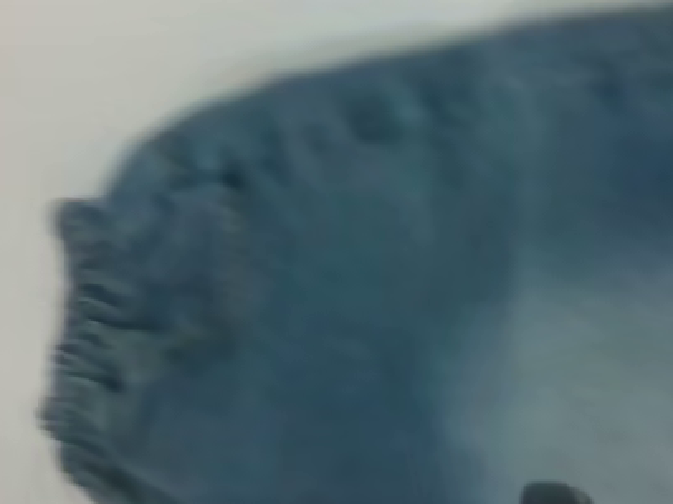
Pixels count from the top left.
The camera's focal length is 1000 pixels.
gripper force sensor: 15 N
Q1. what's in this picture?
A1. a blurry close-up of a blue piece of fabric, maybe a garment, with a gathered edge, lying on a pale surface, with a small dark thing at the bottom edge.

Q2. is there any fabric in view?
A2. yes, there is

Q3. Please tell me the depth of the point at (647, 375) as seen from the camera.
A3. Measured from the camera, the point at (647, 375) is 28.8 cm away.

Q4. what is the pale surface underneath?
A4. the blue fabric

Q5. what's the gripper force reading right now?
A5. the gripper force sensor reads 15 N.

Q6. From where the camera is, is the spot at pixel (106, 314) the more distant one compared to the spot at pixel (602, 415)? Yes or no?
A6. Yes

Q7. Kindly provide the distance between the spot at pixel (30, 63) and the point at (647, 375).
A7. distance from the spot at pixel (30, 63) to the point at (647, 375) is roughly 45.2 cm

